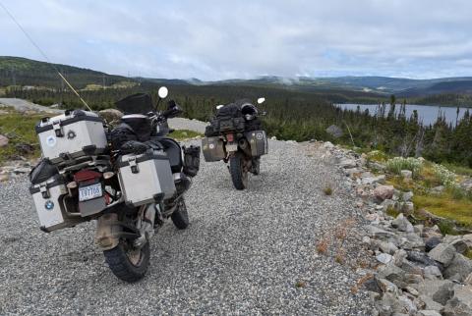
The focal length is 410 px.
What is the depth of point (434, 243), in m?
7.340
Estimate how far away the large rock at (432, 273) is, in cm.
585.0
